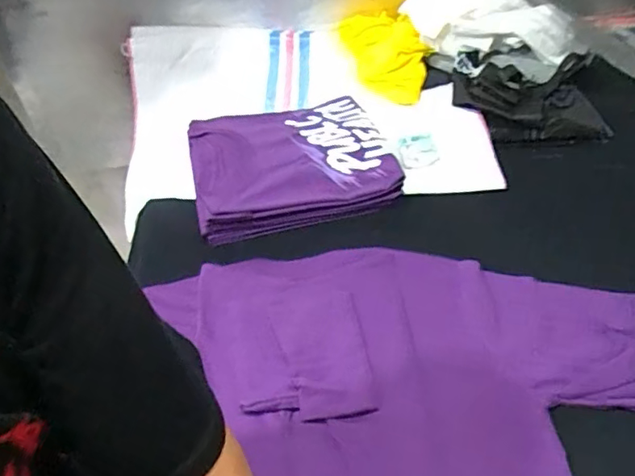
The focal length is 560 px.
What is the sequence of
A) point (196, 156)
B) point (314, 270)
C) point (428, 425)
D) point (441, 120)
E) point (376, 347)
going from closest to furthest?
point (428, 425) → point (376, 347) → point (314, 270) → point (196, 156) → point (441, 120)

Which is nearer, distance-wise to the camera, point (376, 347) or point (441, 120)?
point (376, 347)

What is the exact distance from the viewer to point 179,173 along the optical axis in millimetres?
1388

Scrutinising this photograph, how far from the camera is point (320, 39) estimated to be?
121.4 cm

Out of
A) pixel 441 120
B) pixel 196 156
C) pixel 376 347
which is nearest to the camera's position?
pixel 376 347

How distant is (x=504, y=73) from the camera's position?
101.1cm

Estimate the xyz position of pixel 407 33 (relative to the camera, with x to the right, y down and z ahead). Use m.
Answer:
(0.174, -0.399, 1.111)

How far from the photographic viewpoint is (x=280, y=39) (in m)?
1.217

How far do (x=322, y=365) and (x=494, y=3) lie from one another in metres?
0.775

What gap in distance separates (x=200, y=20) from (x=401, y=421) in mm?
1065

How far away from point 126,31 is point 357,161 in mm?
634

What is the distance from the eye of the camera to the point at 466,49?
3.508 ft

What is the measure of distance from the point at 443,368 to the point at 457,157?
1.368ft

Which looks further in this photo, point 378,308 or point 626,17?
point 626,17

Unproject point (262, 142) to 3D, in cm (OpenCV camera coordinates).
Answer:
(-9.2, -16.0, 94.0)

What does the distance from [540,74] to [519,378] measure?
2.028 ft

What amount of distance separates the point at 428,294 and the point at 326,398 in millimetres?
206

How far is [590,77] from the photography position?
106.1 centimetres

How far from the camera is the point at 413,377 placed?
2.249 ft

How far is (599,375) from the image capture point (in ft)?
2.207

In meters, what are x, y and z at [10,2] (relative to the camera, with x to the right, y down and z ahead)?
(-0.630, -0.484, 1.129)

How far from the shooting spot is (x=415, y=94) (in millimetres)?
1069

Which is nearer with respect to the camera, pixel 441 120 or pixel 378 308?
pixel 378 308
